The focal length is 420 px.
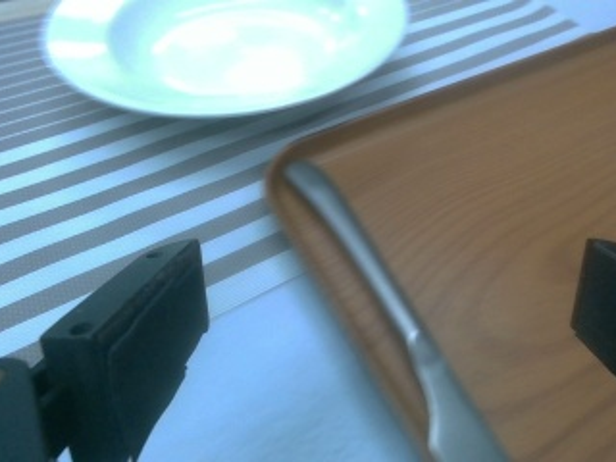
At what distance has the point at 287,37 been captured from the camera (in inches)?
11.24

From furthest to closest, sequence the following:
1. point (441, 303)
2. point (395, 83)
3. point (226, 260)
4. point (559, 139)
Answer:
point (395, 83) > point (559, 139) > point (226, 260) > point (441, 303)

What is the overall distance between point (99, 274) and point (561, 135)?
247 mm

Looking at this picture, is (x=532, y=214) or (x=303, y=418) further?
(x=532, y=214)

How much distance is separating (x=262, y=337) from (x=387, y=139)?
0.415 ft

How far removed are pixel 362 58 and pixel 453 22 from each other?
125 millimetres

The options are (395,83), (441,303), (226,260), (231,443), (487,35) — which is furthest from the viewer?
(487,35)

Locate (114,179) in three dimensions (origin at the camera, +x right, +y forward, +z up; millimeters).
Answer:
(-98, 223, 26)

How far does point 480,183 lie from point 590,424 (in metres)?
0.115

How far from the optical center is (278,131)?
0.240m

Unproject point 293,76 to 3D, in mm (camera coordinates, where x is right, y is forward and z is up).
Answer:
(-8, 260, 96)

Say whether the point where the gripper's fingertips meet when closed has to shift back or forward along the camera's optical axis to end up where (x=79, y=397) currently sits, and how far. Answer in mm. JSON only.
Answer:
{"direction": "back", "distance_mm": 50}

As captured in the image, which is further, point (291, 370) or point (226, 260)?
point (226, 260)

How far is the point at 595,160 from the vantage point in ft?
0.693

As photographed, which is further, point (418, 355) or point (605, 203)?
point (605, 203)

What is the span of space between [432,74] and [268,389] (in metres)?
0.218

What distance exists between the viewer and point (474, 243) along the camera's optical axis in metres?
0.185

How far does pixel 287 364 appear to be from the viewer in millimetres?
162

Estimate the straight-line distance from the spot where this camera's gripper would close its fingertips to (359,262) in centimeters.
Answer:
7.0

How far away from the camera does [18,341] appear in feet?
0.571

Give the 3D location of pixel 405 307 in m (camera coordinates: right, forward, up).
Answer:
(0.040, 0.167, -0.031)

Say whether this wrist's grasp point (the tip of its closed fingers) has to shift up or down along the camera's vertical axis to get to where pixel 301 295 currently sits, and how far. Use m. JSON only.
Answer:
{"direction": "down", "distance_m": 0.020}

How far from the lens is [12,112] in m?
0.260

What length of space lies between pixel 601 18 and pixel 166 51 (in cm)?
32.7

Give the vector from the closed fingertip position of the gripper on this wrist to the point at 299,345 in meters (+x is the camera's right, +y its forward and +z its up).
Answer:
(-0.023, 0.054, -0.038)

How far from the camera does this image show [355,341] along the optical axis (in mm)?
154

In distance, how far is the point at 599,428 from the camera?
0.137 metres
